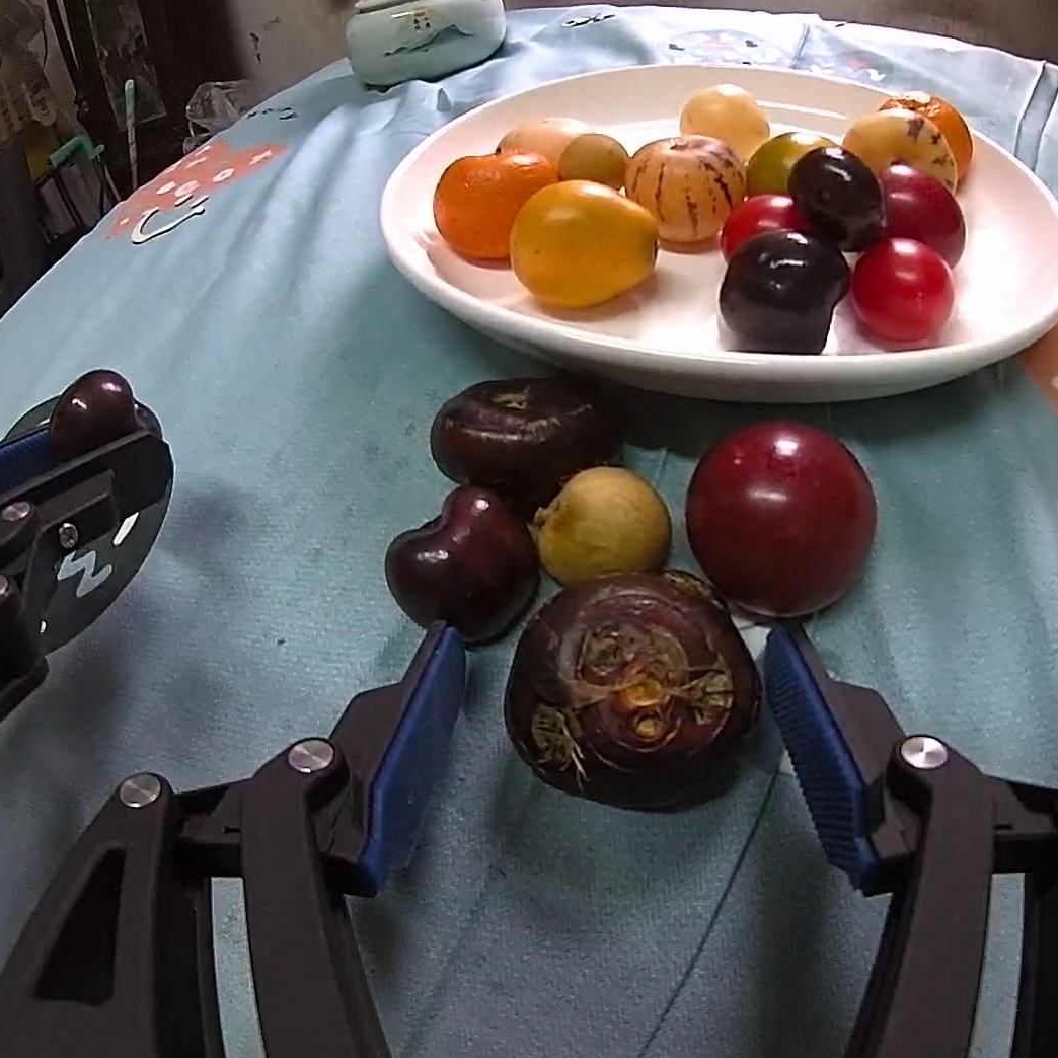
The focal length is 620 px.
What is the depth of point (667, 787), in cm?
9.8
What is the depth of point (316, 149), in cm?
31.9
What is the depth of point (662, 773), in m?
0.097
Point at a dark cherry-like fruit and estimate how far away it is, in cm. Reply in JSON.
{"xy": [461, 560], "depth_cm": 12.0}
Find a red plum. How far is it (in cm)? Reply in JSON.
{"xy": [780, 518], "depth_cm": 11.3}
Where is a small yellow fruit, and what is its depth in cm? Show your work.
Location: (603, 525)
Endpoints: (532, 534), (668, 511)
Size in pixels = sqrt((668 - 532)**2 + (534 - 511)**2) = 138 px
Physical size ~ 2.9 cm
Distance from the camera = focal length * physical size / size in pixels = 620 * 2.9 / 138 = 13.0 cm
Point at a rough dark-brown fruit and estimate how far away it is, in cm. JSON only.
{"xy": [633, 687], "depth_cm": 10.1}
